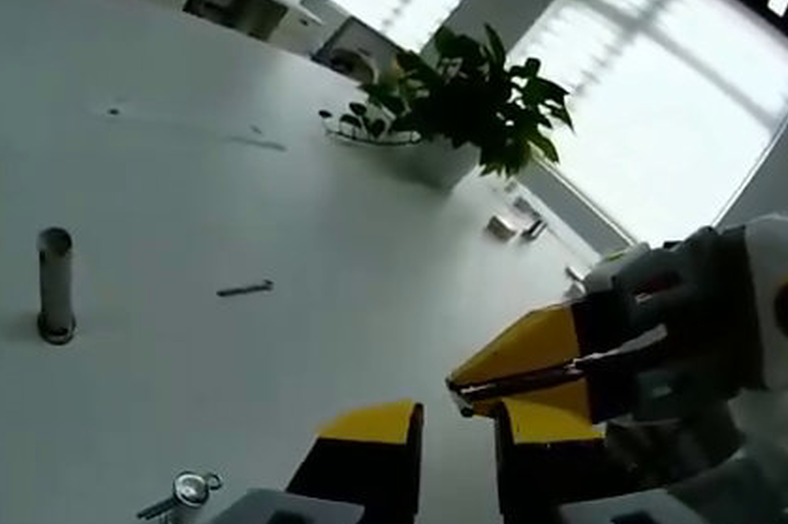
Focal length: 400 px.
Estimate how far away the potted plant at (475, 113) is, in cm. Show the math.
Physical span ≈ 39.5 cm
Edge pixels: (394, 69), (557, 158)
Span in the image = √((557 - 394)² + (158 - 69)²) = 186 px
Depth = focal length · physical span / span in the image = 400 · 39.5 / 186 = 84.9 cm
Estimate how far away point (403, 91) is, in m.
0.784
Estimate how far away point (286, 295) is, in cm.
30.0
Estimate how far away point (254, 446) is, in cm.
17.9
